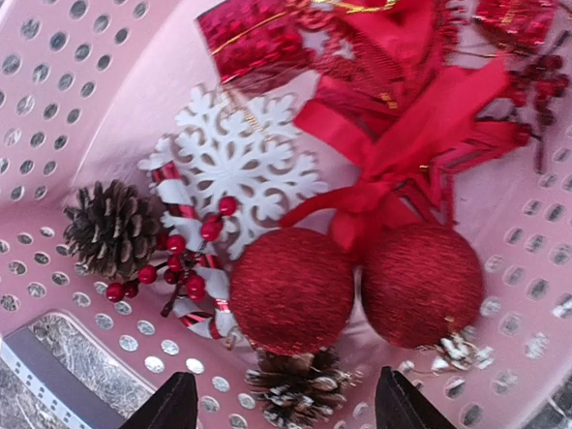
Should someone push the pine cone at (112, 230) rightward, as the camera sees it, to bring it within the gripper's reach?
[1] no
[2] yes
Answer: 2
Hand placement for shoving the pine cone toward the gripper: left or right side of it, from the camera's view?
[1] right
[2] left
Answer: 2
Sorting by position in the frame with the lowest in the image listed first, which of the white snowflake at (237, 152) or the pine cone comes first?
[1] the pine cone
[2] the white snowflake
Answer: 1
